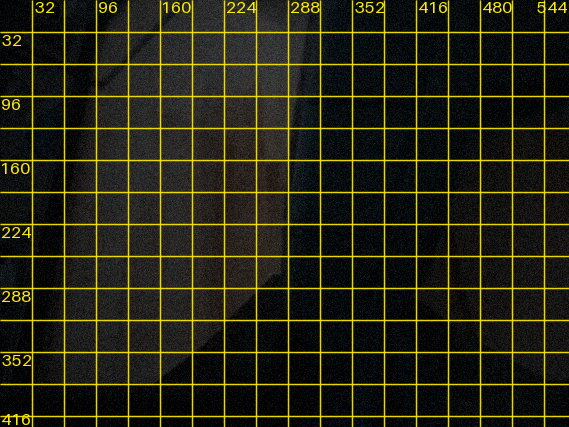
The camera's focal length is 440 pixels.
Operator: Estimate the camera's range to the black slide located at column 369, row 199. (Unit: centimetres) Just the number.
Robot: 7.5
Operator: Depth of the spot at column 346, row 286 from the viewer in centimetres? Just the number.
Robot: 7.7
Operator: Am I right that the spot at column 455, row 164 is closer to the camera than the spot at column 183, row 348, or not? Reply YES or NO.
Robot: YES
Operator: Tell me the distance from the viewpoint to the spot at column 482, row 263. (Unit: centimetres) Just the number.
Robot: 14.0
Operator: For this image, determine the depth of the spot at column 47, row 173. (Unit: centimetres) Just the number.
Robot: 45.4
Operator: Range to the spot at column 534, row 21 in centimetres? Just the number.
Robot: 8.2
